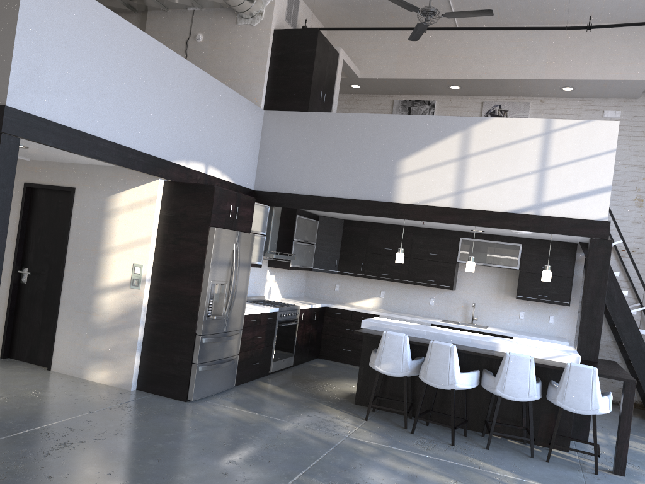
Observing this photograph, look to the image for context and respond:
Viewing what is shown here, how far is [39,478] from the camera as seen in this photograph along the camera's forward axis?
351 centimetres

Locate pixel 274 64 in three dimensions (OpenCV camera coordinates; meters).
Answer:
(-0.65, -2.55, 7.66)

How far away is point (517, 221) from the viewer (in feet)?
20.9

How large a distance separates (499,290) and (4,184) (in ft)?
22.6

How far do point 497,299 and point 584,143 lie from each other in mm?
3120

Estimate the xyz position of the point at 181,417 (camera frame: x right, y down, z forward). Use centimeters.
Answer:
(-128, 152, 508)

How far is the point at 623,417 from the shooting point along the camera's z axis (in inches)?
199

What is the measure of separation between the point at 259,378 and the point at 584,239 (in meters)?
4.60

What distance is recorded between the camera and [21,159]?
253 inches

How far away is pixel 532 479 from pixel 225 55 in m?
6.45

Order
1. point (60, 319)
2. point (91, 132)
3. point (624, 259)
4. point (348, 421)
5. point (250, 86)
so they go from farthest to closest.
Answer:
point (624, 259) → point (250, 86) → point (60, 319) → point (348, 421) → point (91, 132)

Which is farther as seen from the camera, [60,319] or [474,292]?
[474,292]

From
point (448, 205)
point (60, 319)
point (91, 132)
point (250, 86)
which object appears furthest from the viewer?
point (250, 86)

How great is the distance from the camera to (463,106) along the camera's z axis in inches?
369

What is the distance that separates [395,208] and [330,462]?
3385 mm

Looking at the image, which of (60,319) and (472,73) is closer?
(60,319)

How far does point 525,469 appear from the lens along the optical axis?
16.0 feet

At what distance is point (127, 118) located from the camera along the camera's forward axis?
5.19 metres

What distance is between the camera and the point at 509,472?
4.75 meters

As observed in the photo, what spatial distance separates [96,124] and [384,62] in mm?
5502

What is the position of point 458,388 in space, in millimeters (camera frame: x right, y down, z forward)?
(1297, 1317, 5337)

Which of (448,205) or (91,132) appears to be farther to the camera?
(448,205)

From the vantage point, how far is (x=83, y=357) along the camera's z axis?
234 inches
